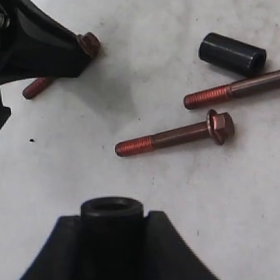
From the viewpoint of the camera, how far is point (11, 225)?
290mm

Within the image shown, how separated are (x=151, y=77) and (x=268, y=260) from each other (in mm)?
130

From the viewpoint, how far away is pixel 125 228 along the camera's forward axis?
0.10 metres

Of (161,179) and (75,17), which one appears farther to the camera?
(75,17)

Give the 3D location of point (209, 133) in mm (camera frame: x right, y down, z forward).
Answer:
(38, -4, 229)

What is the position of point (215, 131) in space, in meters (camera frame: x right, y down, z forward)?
(0.041, -0.005, 0.225)

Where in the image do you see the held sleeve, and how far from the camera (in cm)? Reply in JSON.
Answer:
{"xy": [112, 266], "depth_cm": 10.1}

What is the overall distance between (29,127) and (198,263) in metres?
0.24

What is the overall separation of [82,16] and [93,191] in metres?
0.14

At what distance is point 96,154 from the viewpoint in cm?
27.4

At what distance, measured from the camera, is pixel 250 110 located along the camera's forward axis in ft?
0.77

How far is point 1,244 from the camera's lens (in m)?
0.29

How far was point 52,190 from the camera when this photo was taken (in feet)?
0.93

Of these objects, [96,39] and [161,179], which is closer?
[161,179]

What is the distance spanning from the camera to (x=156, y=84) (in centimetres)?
26.8

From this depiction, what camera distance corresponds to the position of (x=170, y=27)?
0.904 ft

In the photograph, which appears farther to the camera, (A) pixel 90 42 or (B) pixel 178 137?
(A) pixel 90 42
